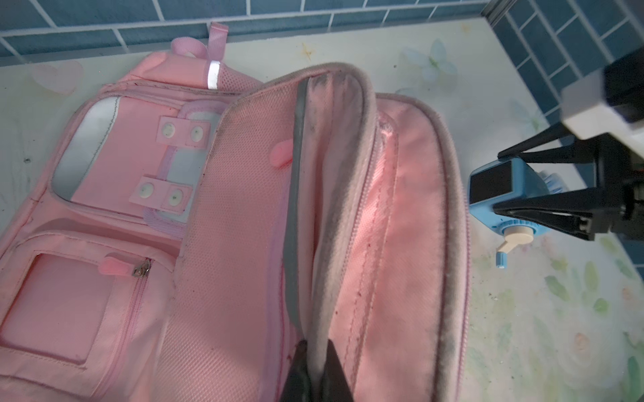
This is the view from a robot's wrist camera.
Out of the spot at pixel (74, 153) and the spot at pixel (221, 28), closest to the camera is the spot at pixel (74, 153).
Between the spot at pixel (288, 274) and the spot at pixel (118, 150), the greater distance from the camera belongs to the spot at pixel (118, 150).
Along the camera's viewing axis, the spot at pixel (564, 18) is 45.8 centimeters out.
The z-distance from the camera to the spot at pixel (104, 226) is 21.8 centimeters.
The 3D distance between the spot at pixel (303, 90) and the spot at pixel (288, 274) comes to 11.6 centimeters.
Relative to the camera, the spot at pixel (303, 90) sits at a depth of 15.5 centimeters.
